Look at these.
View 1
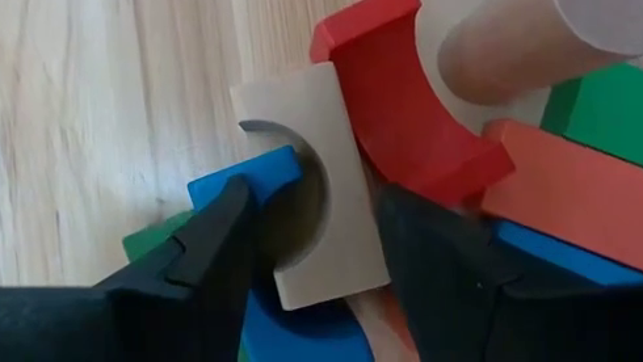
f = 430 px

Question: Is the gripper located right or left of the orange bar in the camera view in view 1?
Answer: Left.

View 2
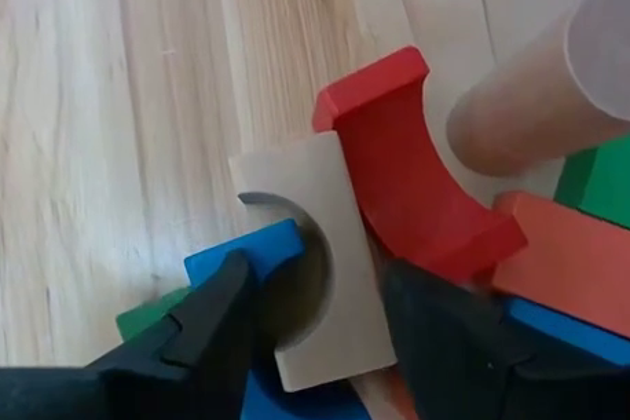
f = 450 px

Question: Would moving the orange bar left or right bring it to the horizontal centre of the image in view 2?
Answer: Left.

